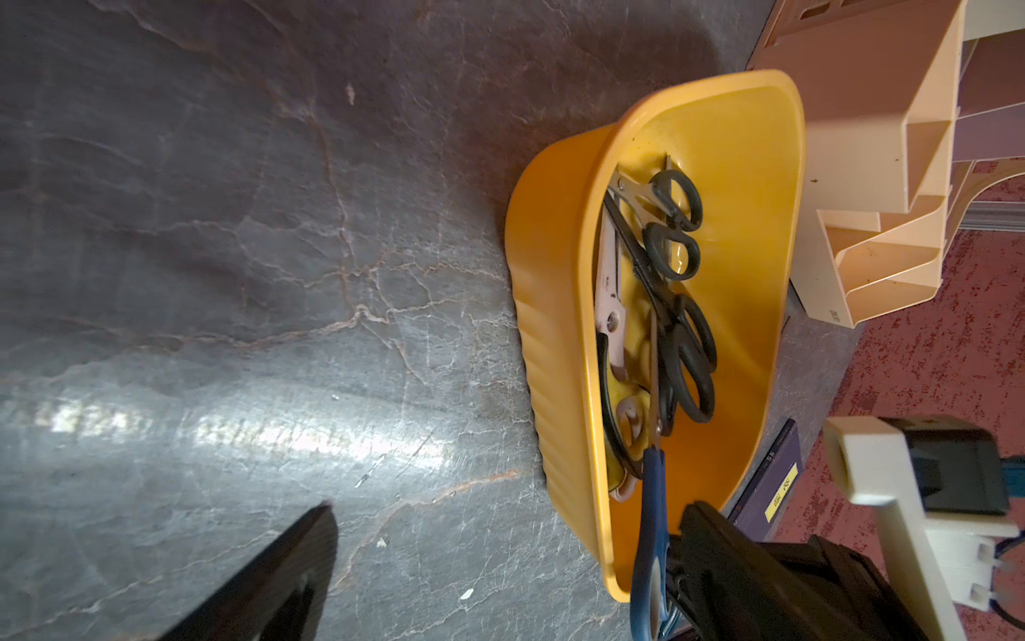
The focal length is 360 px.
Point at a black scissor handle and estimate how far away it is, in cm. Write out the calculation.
Location: (656, 232)
Edges: (662, 275), (676, 229)
Size in the image = √((676 − 662)² + (275 − 229)²) = 48 px
Actual size ≈ 2.8 cm
Depth = focal length × actual size / size in the image = 360 × 2.8 / 48 = 21.0 cm
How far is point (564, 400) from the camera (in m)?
0.156
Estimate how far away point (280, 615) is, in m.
0.077
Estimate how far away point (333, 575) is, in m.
0.165
